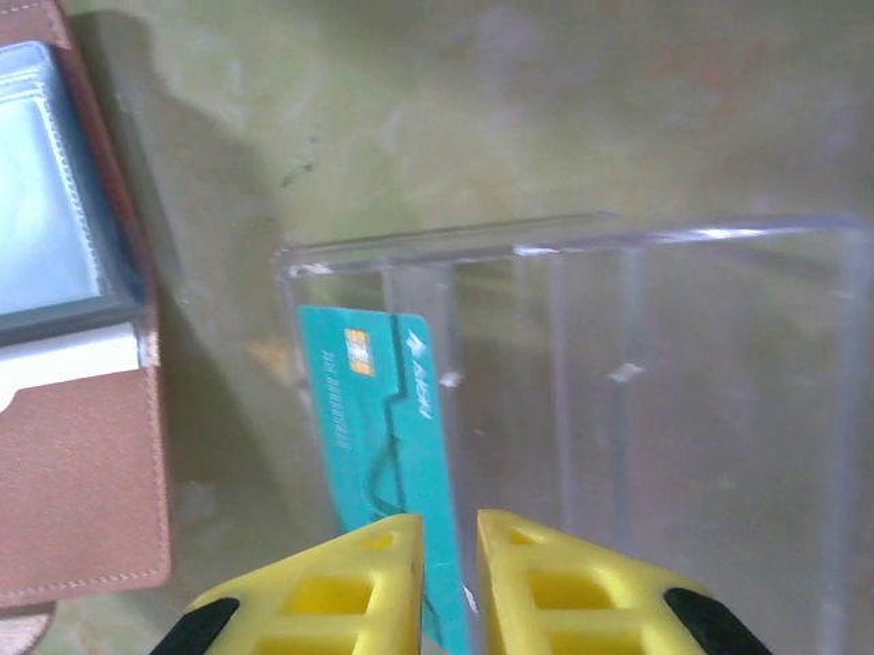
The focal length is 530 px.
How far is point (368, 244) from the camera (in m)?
0.15
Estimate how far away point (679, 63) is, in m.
0.14
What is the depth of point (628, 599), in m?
0.06
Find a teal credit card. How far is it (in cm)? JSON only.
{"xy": [369, 358], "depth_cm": 12.3}
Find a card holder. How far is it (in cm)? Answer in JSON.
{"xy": [83, 478], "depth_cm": 14.9}
